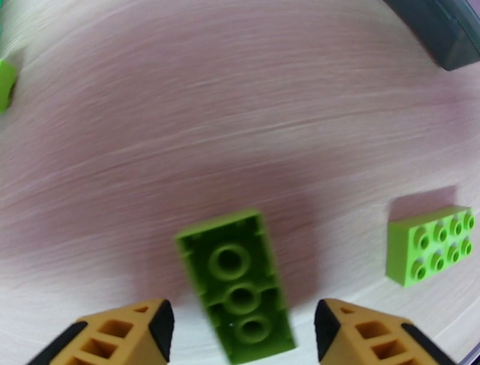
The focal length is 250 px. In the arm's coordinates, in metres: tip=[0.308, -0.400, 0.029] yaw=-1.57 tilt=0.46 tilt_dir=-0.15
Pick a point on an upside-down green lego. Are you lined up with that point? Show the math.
Upside-down green lego: pixel (237, 289)
Where the gripper would land: (248, 311)
Error right in the image ≈ -0.004 m
Error up in the image ≈ 0.009 m
Image right, in the arm's axes = (cos(yaw), sin(yaw)) = (cos(-1.57), sin(-1.57)) = (0.001, -1.000)
Image up, in the arm's axes = (-sin(yaw), cos(yaw)) = (1.000, 0.001)
Move = error right * image right + error up * image up = -0.004 * (0.001, -1.000) + 0.009 * (1.000, 0.001) = (0.009, 0.004) m
Goal = tip + move = (0.308, -0.400) + (0.009, 0.004) = (0.317, -0.396) m
Length of the move = sqrt(0.009^2 + 0.004^2) = 0.010 m
Lined up (within 0.02 m)? 0.010 < 0.02, so yes
